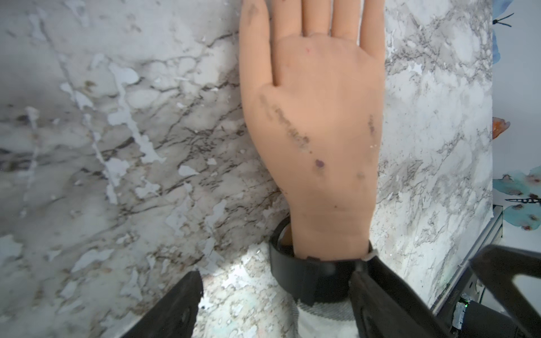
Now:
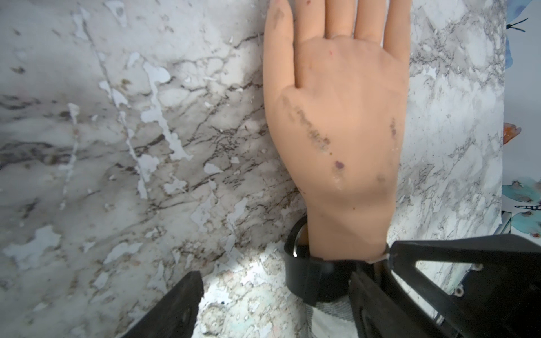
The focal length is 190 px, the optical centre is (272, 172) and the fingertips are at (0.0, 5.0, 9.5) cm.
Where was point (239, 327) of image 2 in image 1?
[221, 331]
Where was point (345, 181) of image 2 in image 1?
[326, 180]
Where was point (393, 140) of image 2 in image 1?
[371, 137]
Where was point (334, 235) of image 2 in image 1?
[318, 234]
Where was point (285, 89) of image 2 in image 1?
[262, 87]
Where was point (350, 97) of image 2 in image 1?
[329, 94]
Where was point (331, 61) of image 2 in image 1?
[309, 59]
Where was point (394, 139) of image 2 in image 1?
[373, 136]
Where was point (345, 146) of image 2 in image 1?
[325, 145]
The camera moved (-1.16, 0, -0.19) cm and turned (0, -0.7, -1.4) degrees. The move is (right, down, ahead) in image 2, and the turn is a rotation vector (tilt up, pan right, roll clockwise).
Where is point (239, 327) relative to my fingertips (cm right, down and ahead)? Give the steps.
Same point in image 1: (221, 331)
Lens distortion: small
Without the rotation = (221, 331) rotated by (0, 0.7, 1.4) degrees = (220, 329)
Shift in x = 220 − 239 = -19 px
Pixels from centre = 220 − 272 = -52 px
Depth = (focal length × move right − pixels from centre × move ahead) ÷ shift = (190 × (-1.16) − (-52) × (-0.19)) ÷ (-19) = (-220.4 − 9.88) ÷ (-19) = -230.28 ÷ (-19) = 12.1 cm
Right of the camera ≈ -2.1 cm
Down from the camera ≈ 9.3 cm
Offset = (right, down, depth) − fingertips = (-2.1, 9.3, 12.1) − (0.0, 5.0, 9.5) = (-2.1, 4.3, 2.6) cm
If I closed now, would that point be between the fingertips? no
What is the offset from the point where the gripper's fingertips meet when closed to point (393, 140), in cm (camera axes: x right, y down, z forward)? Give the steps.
Same point in image 1: (371, 137)
Lens distortion: small
Without the rotation = (371, 137) rotated by (0, 0.7, 1.4) degrees = (375, 139)
Shift in x = 375 − 393 = -18 px
Pixels from centre = 375 − 272 = 103 px
Depth = (focal length × move right − pixels from centre × move ahead) ÷ shift = (190 × (-1.16) − 103 × (-0.19)) ÷ (-18) = (-220.4 − (-19.57)) ÷ (-18) = -200.83 ÷ (-18) = 11.2 cm
Right of the camera ≈ 7.1 cm
Down from the camera ≈ -1.7 cm
Offset = (right, down, depth) − fingertips = (7.1, -1.7, 11.2) − (0.0, 5.0, 9.5) = (7.1, -6.7, 1.7) cm
If I closed now, would that point be between the fingertips? no
